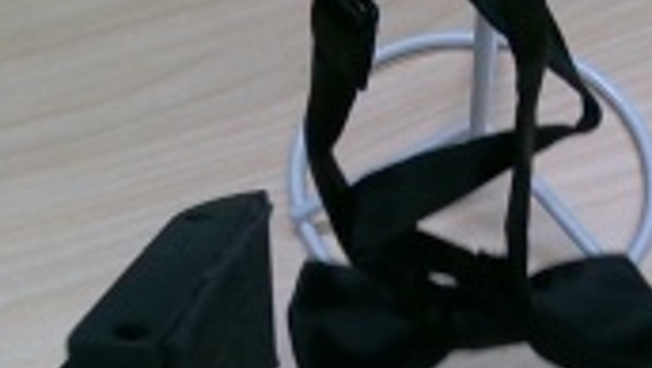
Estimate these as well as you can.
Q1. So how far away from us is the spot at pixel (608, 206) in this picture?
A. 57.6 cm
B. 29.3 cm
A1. B.

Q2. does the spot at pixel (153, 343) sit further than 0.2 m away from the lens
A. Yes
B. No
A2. B.

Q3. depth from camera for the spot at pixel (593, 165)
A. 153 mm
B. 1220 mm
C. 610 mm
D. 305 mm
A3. D.

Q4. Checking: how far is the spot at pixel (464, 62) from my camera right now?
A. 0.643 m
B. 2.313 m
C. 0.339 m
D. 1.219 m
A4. C.

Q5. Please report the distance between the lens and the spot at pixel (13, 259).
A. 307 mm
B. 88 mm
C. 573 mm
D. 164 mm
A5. A.

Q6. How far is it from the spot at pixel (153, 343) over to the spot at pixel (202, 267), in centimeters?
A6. 1.5 cm

